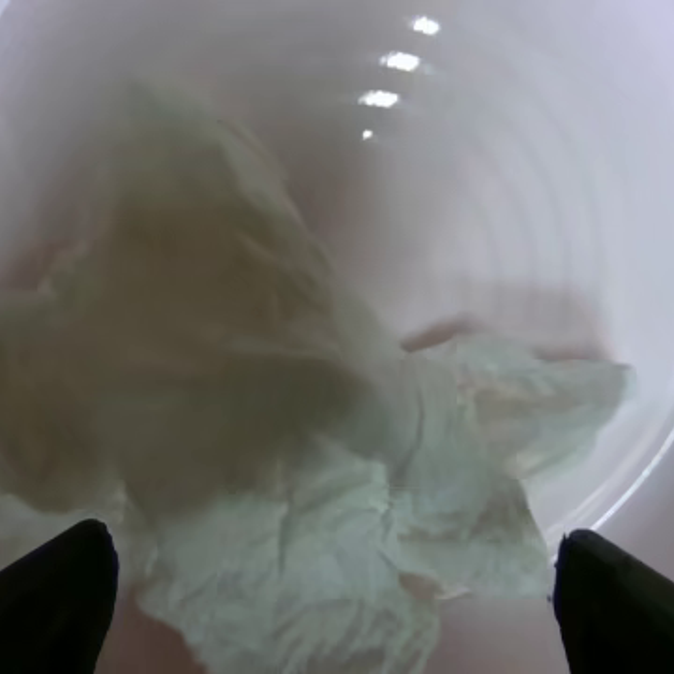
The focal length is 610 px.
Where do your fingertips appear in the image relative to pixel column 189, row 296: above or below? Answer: Below
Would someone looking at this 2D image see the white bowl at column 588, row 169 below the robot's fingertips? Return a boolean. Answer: False
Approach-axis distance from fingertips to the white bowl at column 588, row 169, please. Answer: Around 0.052 m
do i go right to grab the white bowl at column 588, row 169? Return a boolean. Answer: True
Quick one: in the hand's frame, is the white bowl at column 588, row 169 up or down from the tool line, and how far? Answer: 0.050 m up
